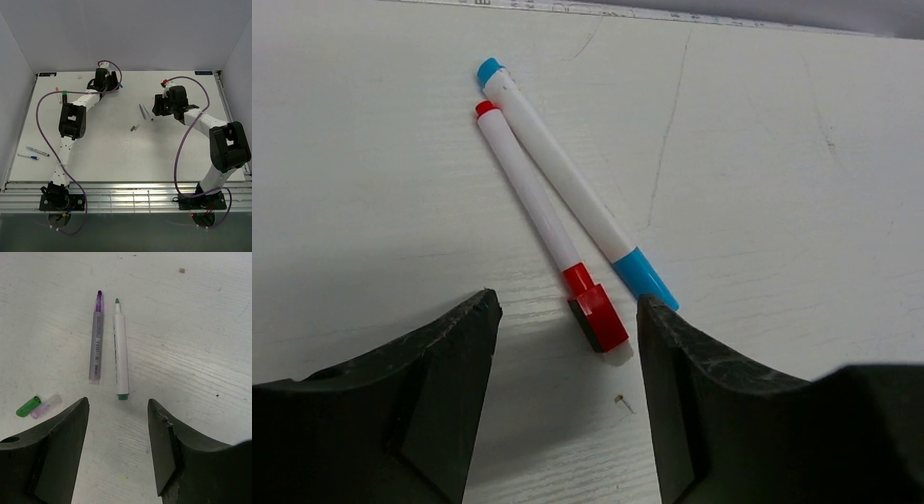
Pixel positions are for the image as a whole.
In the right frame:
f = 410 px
Can you tell how far the blue cap at <646, 276> is from the camera? In centimeters, please.
Answer: 16.4 cm
Checking: how far is the red cap at <596, 317> from my camera right now? In centimeters, please.
Answer: 15.4 cm
What's the distance from my viewpoint to the spot at <371, 85>? In centimeters, please.
Answer: 15.2 cm
Find the distance between the spot at <722, 336> and the camera. In centimeters, please.
Answer: 18.0 cm
